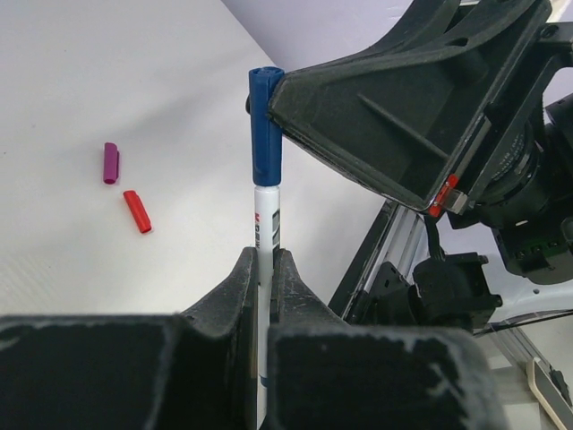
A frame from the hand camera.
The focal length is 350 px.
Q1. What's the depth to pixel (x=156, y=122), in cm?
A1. 39.7 centimeters

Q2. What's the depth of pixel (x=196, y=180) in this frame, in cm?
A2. 39.5 centimeters

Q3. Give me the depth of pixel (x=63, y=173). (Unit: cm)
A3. 30.5 centimeters

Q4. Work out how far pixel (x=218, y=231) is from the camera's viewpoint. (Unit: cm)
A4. 38.1 centimeters

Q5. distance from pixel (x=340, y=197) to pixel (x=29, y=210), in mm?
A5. 411 millimeters

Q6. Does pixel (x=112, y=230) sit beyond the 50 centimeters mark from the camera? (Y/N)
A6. N

